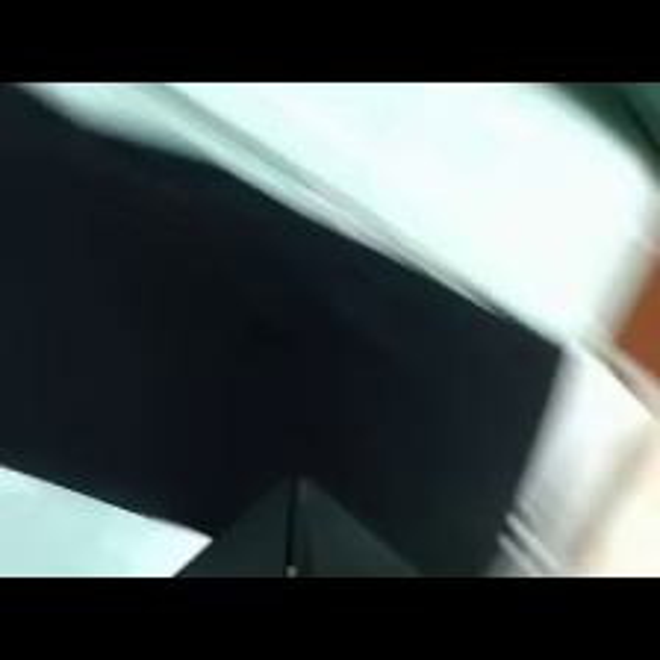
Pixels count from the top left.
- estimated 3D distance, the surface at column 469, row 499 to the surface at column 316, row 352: 13.2cm
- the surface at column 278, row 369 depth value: 34.5cm
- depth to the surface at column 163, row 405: 33.4cm
